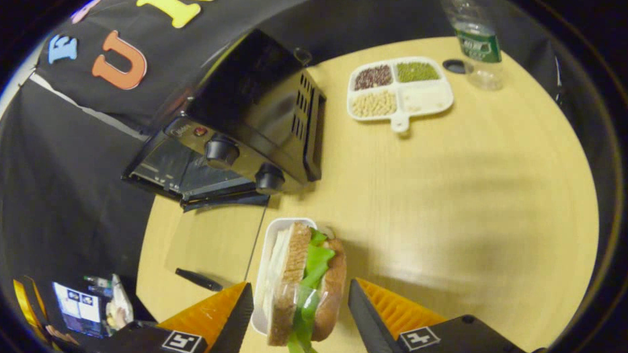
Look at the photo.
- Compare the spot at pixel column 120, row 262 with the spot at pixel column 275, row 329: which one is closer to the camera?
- the spot at pixel column 275, row 329
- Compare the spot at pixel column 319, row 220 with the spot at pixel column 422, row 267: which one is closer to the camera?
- the spot at pixel column 422, row 267
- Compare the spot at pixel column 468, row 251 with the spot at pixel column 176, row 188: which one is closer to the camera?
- the spot at pixel column 468, row 251
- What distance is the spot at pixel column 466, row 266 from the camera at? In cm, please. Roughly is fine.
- 15 cm
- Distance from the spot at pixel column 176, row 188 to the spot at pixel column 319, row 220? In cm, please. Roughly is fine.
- 35 cm
